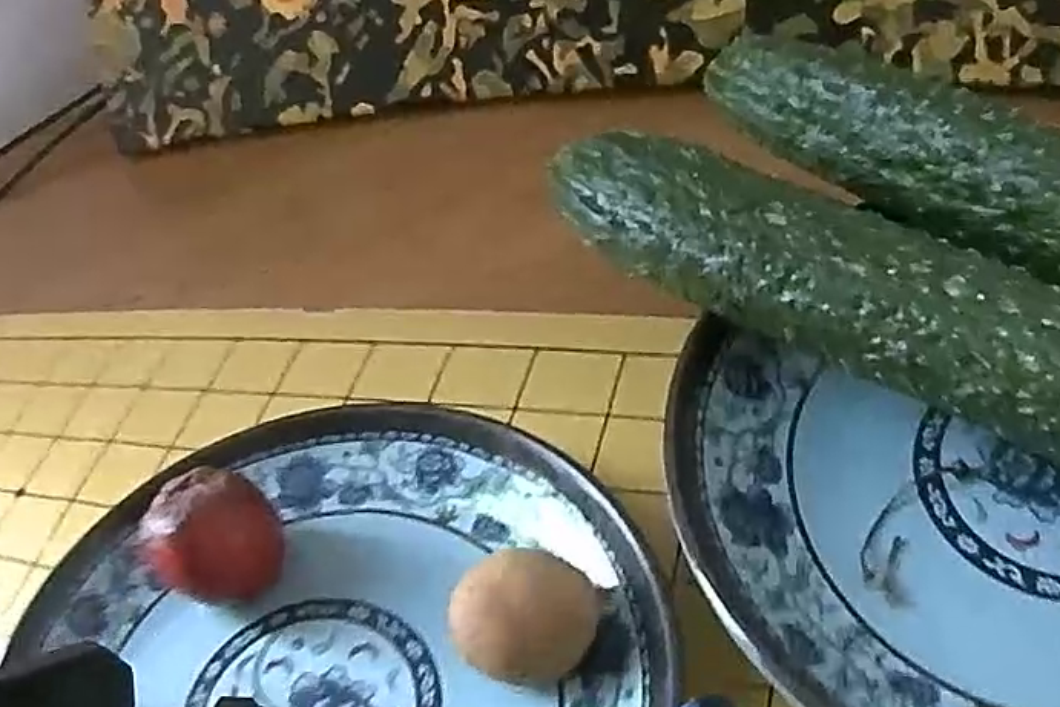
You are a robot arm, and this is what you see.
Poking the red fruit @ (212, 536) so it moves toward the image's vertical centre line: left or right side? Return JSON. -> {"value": "left"}
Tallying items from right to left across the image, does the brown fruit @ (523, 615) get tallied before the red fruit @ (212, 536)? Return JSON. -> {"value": "yes"}
